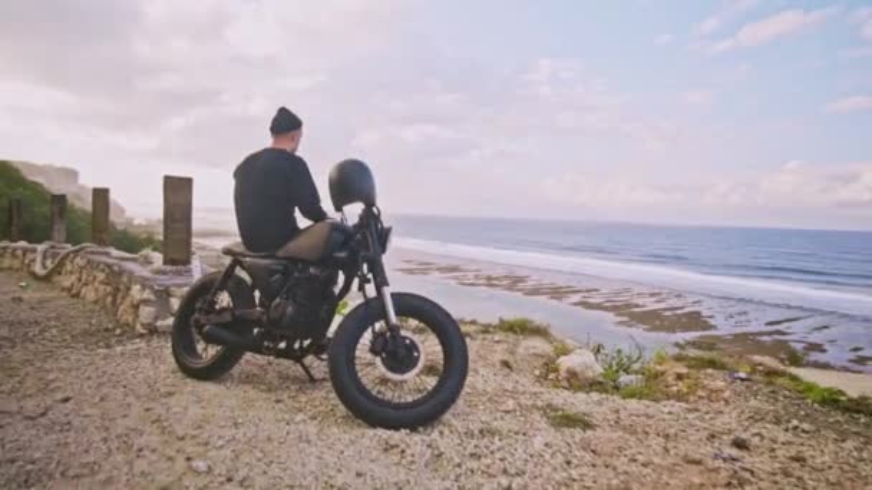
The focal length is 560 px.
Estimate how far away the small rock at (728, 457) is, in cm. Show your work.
Edge pixels: (712, 455), (740, 459)
True span ≈ 20.7 cm
Span in pixels = √((740 - 712)² + (459 - 455)²) = 28 px
Depth = focal length × true span / span in pixels = 560 × 20.7 / 28 = 414.0 cm
